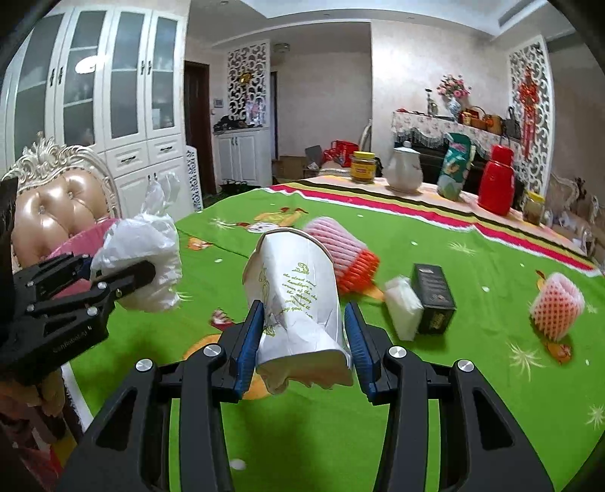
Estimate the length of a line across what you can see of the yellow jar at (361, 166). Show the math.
Actual size ~ 9.2 cm
Edge pixels: (350, 165), (376, 169)
Size in pixels = sqrt((376 - 350)**2 + (169 - 165)**2) = 26 px
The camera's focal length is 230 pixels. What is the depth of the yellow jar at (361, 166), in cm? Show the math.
Distance = focal length * actual size / size in pixels = 230 * 9.2 / 26 = 81.4 cm
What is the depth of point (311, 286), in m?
0.116
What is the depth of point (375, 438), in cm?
12.7
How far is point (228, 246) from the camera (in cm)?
38.5
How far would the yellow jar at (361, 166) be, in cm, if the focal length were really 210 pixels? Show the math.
Distance = focal length * actual size / size in pixels = 210 * 9.2 / 26 = 74.3 cm
